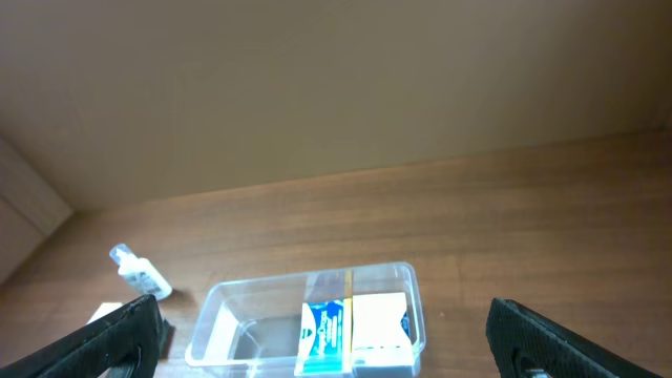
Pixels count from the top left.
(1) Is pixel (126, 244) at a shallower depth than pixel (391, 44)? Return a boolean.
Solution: false
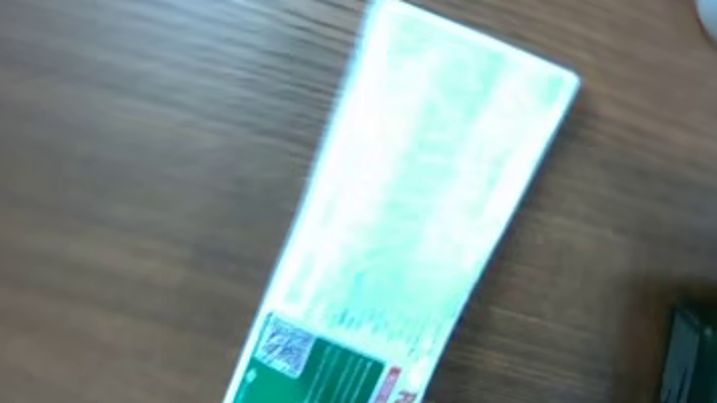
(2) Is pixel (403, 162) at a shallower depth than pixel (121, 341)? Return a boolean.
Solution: true
